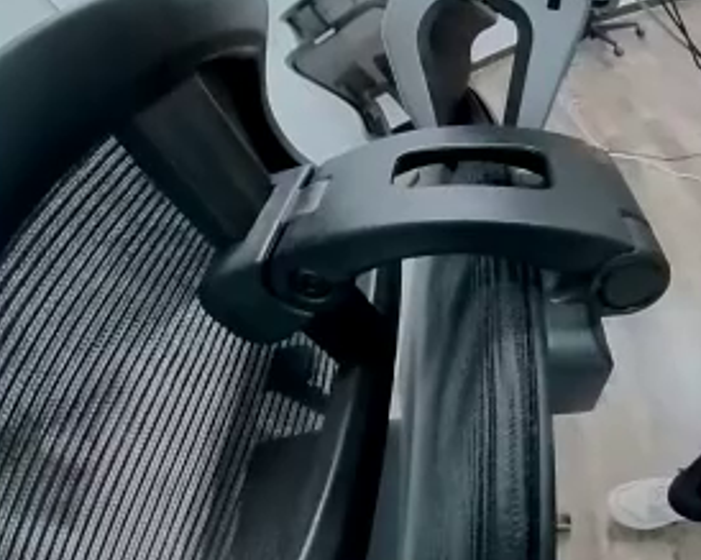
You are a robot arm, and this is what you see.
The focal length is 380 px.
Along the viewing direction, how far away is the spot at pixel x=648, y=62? I'd estimate 1812 mm.
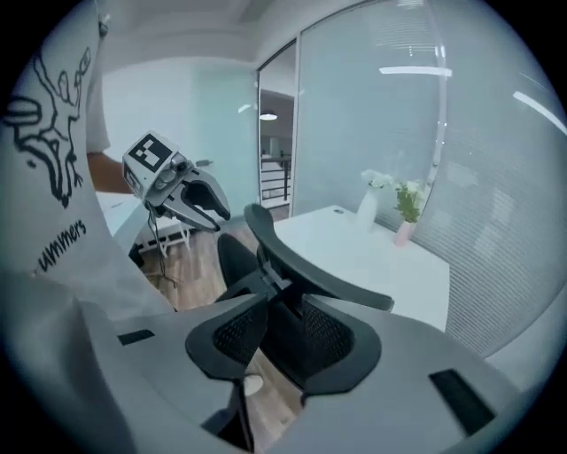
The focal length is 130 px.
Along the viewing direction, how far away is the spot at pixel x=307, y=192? I'd estimate 1194 mm.
